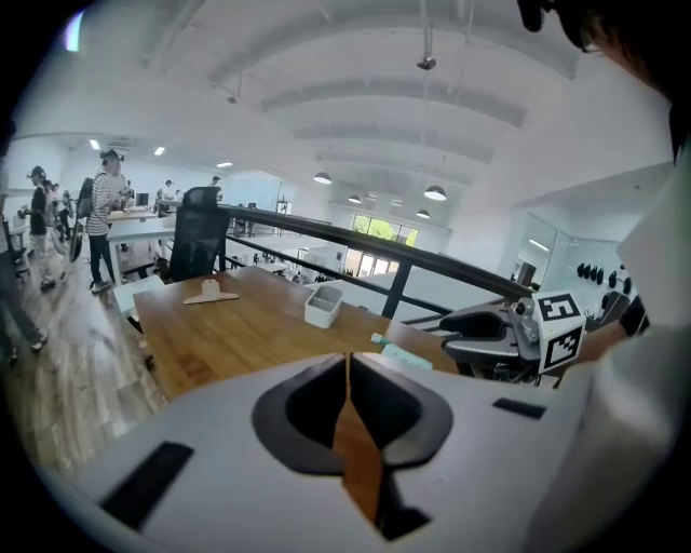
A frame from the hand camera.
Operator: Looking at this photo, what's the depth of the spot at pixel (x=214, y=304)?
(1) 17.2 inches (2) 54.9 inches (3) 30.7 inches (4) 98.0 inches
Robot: (1) 17.2 inches
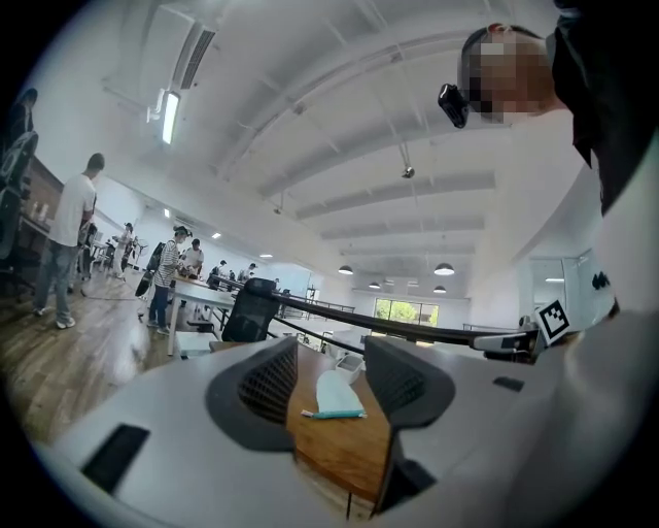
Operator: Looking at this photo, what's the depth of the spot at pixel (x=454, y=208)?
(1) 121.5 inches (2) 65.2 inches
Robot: (1) 121.5 inches
